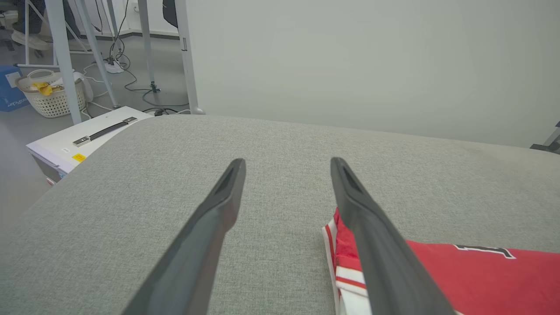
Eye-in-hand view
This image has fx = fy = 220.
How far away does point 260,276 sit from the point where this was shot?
18.6 cm.

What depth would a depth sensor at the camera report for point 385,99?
56.5 cm.

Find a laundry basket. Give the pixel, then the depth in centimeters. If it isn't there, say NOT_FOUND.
55,96, 88.1 cm

